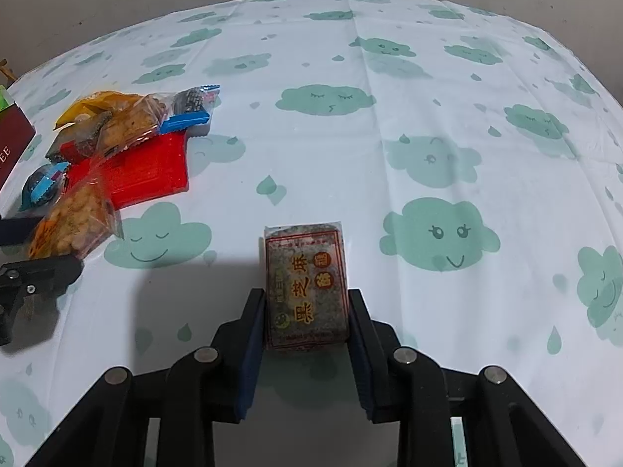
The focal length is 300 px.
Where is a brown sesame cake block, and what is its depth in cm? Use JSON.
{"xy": [308, 286], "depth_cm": 11.0}
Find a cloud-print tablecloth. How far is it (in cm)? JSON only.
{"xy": [434, 122], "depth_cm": 19.5}
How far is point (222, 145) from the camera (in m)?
0.195
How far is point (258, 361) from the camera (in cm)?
8.9
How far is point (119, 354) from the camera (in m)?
0.119
